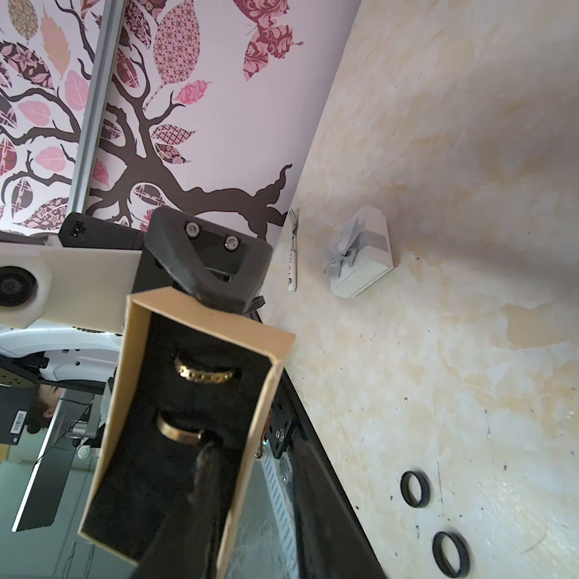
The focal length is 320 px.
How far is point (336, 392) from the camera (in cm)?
39.4
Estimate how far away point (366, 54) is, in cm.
55.8
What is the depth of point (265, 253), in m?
0.166
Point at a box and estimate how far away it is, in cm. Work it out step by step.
Pixel: (363, 262)
Opposite edges: (352, 218), (363, 290)
Size in the image = sqrt((363 - 352)^2 + (290 - 218)^2) = 73 px
Real size ≈ 8.0 cm
Distance = focal length * real size / size in the image = 320 * 8.0 / 73 = 35.1 cm
